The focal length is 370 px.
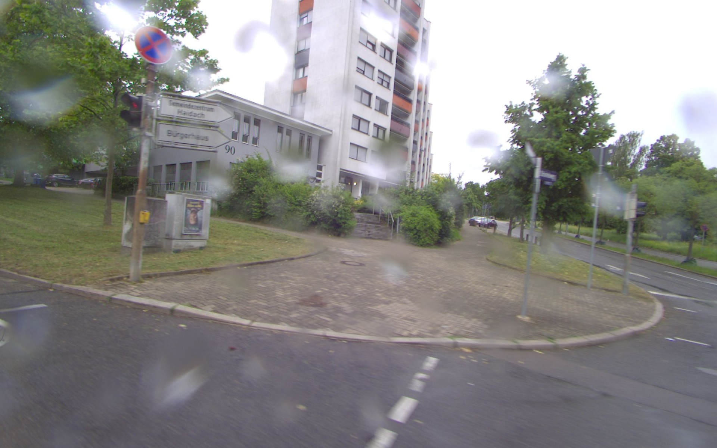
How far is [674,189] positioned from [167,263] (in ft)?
96.2

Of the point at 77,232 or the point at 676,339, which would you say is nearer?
the point at 676,339

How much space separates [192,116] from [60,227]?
27.8ft

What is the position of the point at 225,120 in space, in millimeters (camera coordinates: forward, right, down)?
(6504, -2376, -1923)

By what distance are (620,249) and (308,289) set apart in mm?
35992

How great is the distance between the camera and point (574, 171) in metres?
17.3

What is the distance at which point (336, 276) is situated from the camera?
9158mm

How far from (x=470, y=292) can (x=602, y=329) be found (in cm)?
280

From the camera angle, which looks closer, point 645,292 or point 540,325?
point 540,325

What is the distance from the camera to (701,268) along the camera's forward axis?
885 inches

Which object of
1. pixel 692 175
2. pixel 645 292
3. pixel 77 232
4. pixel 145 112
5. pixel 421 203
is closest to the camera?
pixel 145 112

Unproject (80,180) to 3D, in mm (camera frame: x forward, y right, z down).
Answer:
(54167, -41037, -7542)

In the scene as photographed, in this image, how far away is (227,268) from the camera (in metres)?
8.41

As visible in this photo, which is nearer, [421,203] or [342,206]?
[342,206]

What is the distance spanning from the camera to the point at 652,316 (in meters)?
9.15

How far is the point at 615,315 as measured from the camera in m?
8.70

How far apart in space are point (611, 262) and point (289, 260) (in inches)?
918

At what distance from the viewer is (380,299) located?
7390mm

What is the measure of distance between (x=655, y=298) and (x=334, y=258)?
398 inches

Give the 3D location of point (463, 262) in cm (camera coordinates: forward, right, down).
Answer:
(1467, 410, 110)

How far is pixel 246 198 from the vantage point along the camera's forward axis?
73.0 ft

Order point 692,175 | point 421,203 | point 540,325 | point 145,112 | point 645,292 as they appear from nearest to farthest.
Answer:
point 145,112 → point 540,325 → point 645,292 → point 421,203 → point 692,175

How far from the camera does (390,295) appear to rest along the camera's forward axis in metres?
7.84
